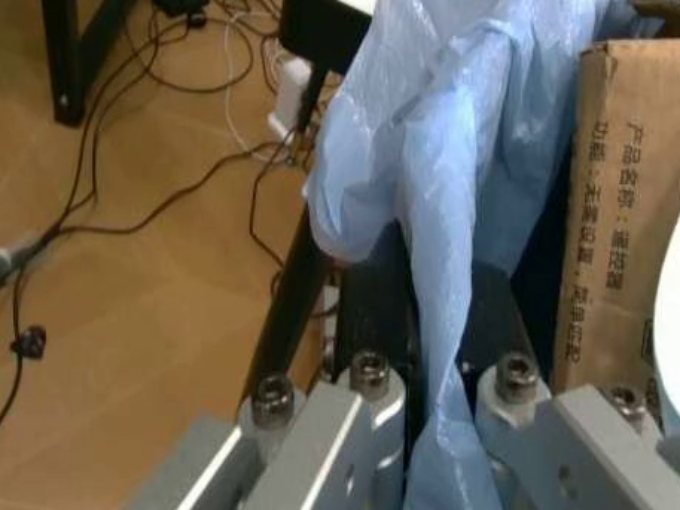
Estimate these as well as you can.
far object the point at (598,204) vs the point at (143,164): the point at (143,164)
the point at (179,403) vs the point at (252,284) farther: the point at (252,284)
camera depth of the point at (587,344): 0.141 metres
the point at (143,164)–the point at (179,403) distance: 0.480 metres
Euclidean the point at (155,198)–the point at (252,284): 0.275 metres
the point at (155,198) distance to camera: 1.133 metres
